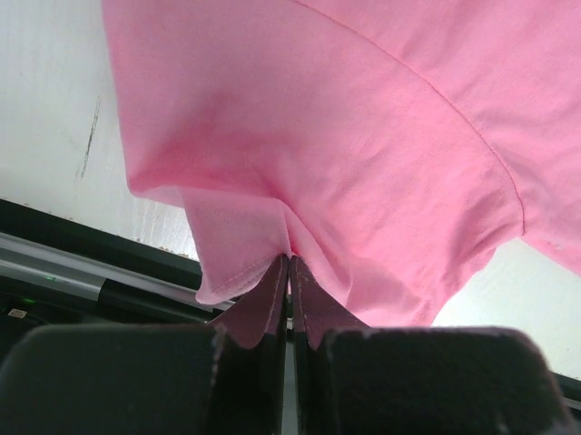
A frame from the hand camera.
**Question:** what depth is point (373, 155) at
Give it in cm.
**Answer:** Approx. 15.9 cm.

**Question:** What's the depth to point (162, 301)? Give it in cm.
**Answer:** Approx. 20.9 cm.

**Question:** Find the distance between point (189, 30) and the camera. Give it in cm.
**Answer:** Approx. 13.1 cm.

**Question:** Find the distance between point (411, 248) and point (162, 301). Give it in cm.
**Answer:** Approx. 14.5 cm.

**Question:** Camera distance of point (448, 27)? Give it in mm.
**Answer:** Approx. 132 mm.

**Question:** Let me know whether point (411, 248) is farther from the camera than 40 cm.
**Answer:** No.

